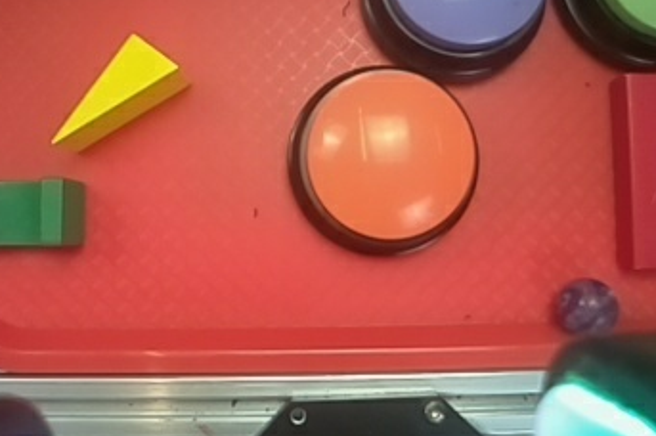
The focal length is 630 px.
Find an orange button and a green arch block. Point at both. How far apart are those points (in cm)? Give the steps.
Orange button: pixel (385, 153), depth ~ 26.4 cm
Green arch block: pixel (6, 213), depth ~ 27.8 cm
Gap in the image plane ~ 16.8 cm
Depth gap = 27.8 - 26.4 = 1.4 cm
Distance = sqrt(gap in the image plane**2 + depth gap**2) = sqrt(16.8**2 + 1.4**2) = 16.9 cm
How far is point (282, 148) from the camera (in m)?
0.295
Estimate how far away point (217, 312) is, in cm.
29.0
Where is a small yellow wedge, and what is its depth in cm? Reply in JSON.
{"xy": [117, 94], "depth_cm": 27.0}
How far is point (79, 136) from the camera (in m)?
0.277
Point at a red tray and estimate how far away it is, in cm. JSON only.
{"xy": [203, 303], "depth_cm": 29.0}
